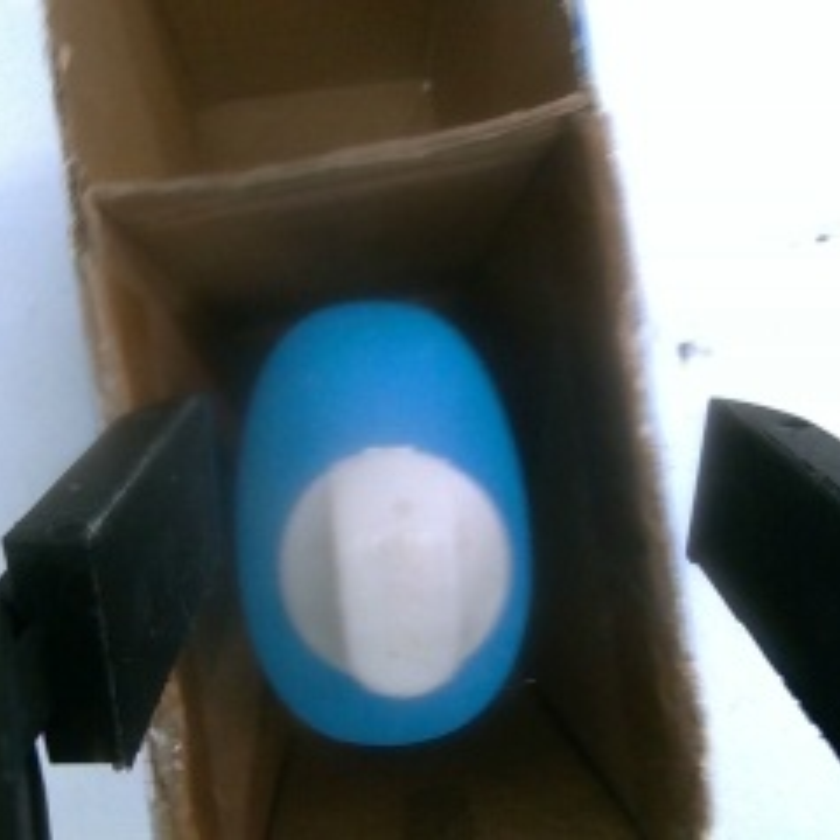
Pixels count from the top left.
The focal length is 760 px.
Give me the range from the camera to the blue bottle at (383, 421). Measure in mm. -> 121 mm
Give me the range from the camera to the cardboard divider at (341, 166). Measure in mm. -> 147 mm
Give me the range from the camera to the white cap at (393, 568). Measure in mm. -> 102 mm
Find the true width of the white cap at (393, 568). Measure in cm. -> 3.2 cm
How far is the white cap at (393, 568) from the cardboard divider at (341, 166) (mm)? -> 83 mm
